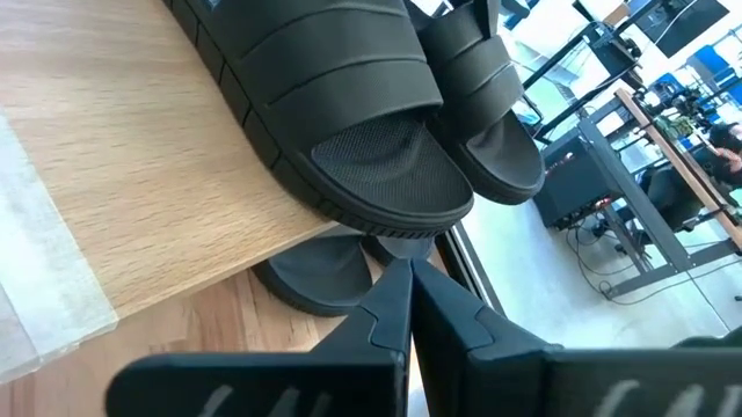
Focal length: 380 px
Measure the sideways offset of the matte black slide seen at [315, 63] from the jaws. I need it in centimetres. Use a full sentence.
Seen from the wrist camera, the matte black slide seen at [315, 63] is offset from the fingertips by 3.5 cm to the left.

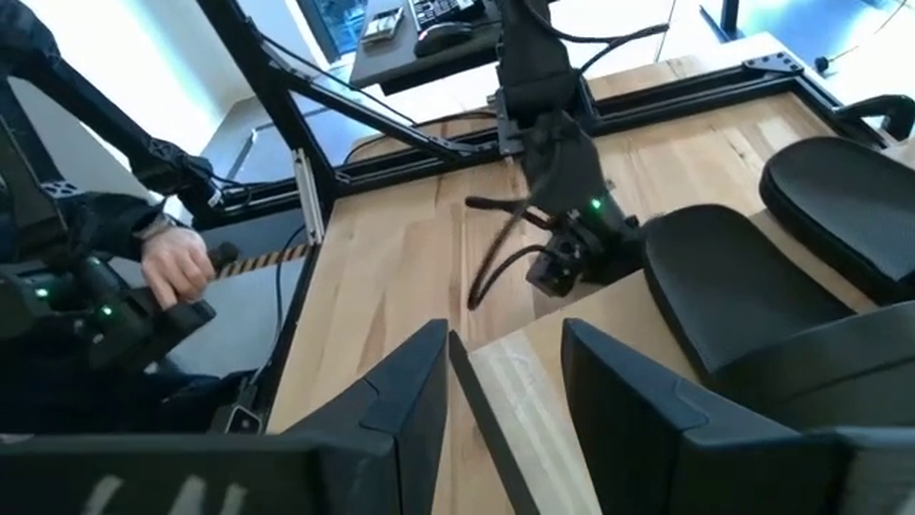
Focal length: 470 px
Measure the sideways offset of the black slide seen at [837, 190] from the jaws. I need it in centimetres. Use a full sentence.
Seen from the wrist camera, the black slide seen at [837, 190] is offset from the fingertips by 23.9 cm to the right.

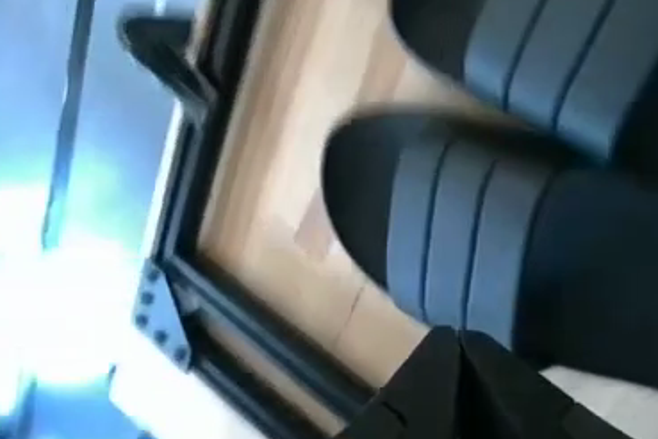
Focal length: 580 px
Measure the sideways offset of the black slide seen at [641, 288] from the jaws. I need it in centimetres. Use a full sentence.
Seen from the wrist camera, the black slide seen at [641, 288] is offset from the fingertips by 7.6 cm to the right.

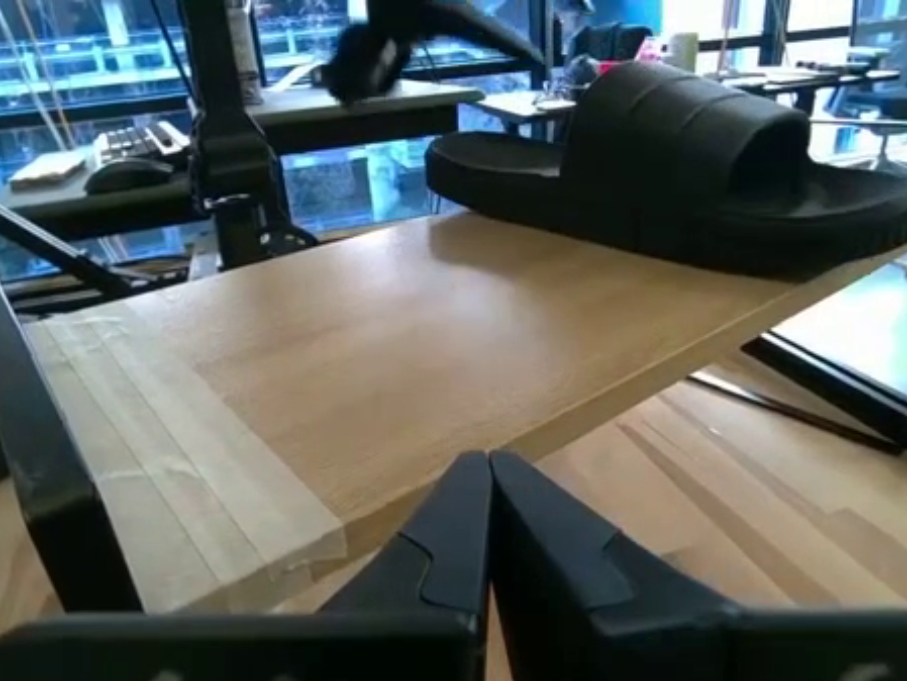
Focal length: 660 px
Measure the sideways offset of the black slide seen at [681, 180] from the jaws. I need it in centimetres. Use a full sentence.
Seen from the wrist camera, the black slide seen at [681, 180] is offset from the fingertips by 8.9 cm to the right.

